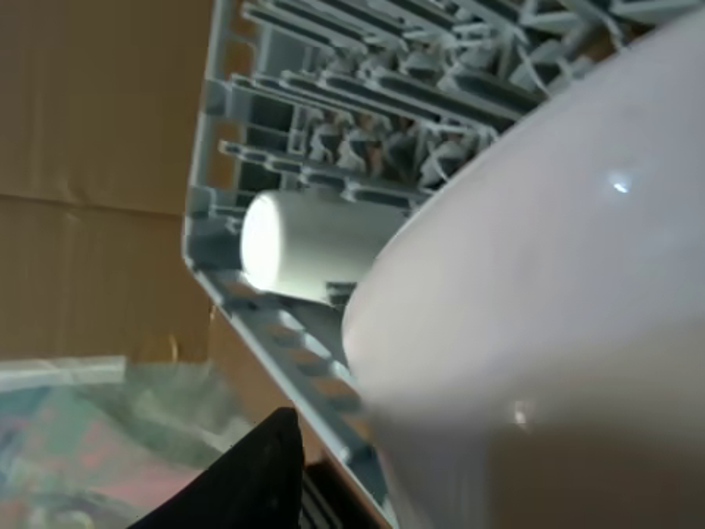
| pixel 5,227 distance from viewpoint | 56.7 cm |
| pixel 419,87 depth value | 23.1 cm |
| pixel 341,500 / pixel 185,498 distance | 35.2 cm |
